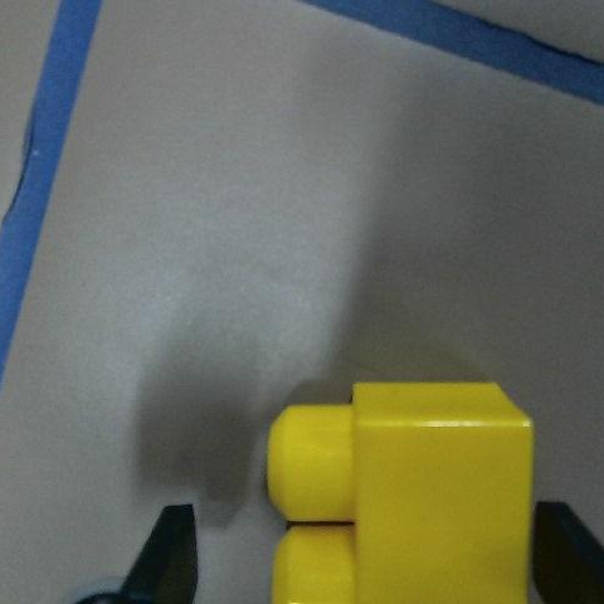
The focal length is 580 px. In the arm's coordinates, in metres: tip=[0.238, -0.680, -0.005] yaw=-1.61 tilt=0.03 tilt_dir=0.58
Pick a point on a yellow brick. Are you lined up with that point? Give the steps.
Yellow brick: pixel (439, 492)
Where the gripper would land: (368, 513)
Offset right in the image: about 0.014 m
Offset up in the image: about 0.021 m
Image right, in the arm's axes = (cos(yaw), sin(yaw)) = (cos(-1.61), sin(-1.61)) = (-0.039, -0.999)
Image up, in the arm's axes = (-sin(yaw), cos(yaw)) = (0.999, -0.039)
Move = offset right * image right + offset up * image up = 0.014 * (-0.039, -0.999) + 0.021 * (0.999, -0.039) = (0.020, -0.015) m
New position = tip + move = (0.238, -0.680) + (0.020, -0.015) = (0.258, -0.695) m
Distance to move = sqrt(0.020^2 + (-0.015)^2) = 0.025 m
Lined up (within 0.02 m)? 0.025 >= 0.02, so no
